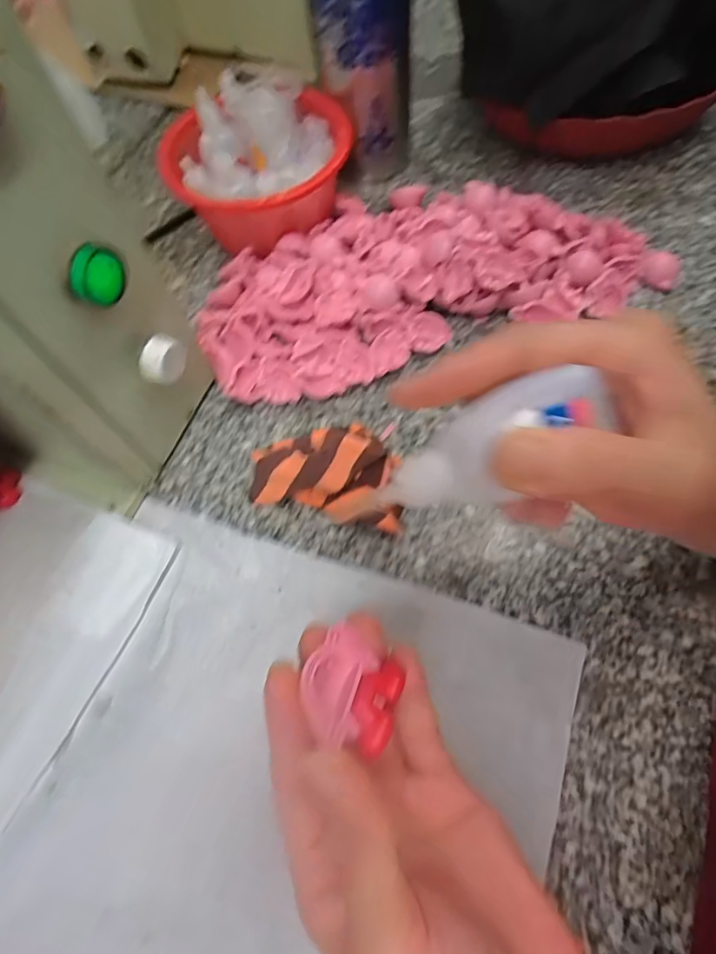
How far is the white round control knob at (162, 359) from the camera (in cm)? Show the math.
Opposite edges: (162, 334), (162, 385)
True span: about 3.0 cm
Span in pixels = 385 - 334 = 51 px
Focal length: about 500 px
Depth = focal length * true span / span in pixels = 500 * 3.0 / 51 = 29.4 cm
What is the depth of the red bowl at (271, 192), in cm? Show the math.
Opposite edges: (157, 151), (351, 151)
True span: about 15.9 cm
Span in pixels = 351 - 157 = 194 px
Depth = focal length * true span / span in pixels = 500 * 15.9 / 194 = 41.0 cm
